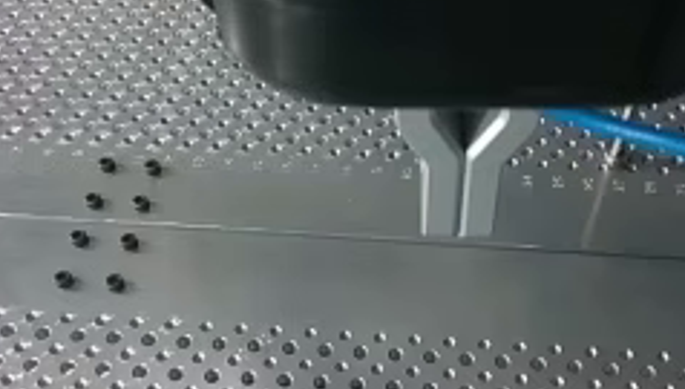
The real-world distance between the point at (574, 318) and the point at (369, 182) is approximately 0.16 m.
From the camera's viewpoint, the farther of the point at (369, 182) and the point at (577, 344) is the point at (369, 182).
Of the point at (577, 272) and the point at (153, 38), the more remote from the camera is the point at (153, 38).
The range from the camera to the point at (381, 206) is 0.56 m.
